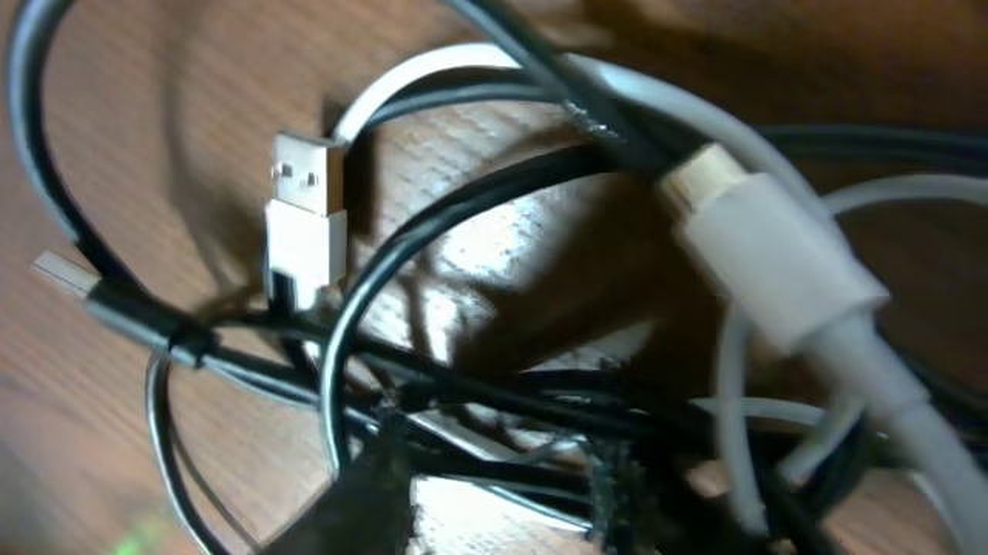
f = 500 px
- How wide is the white connector at (303, 213), for grasping purposes? Use a full sentence.
- To fit around the white connector at (303, 213), the fingers should spread 1.6 cm.
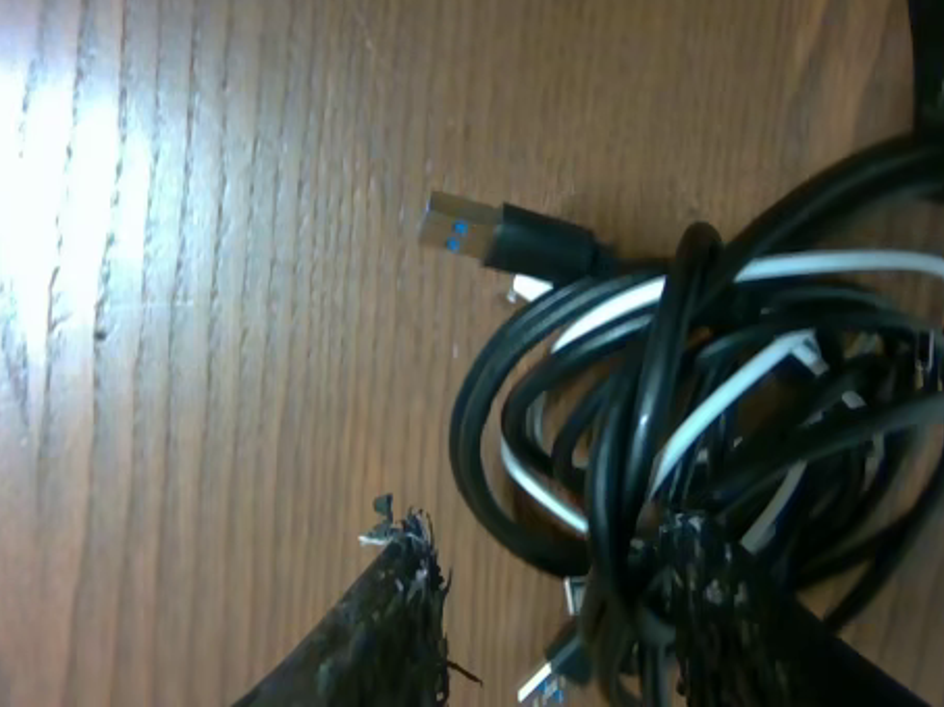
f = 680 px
- How wide is the black USB plug at (527, 242), for grasping purposes? Use a full sentence.
- To fit around the black USB plug at (527, 242), the fingers should spread 1.4 cm.
